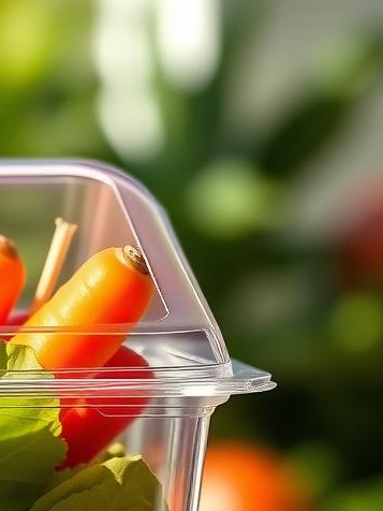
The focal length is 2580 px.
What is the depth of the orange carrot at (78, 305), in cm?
87.3
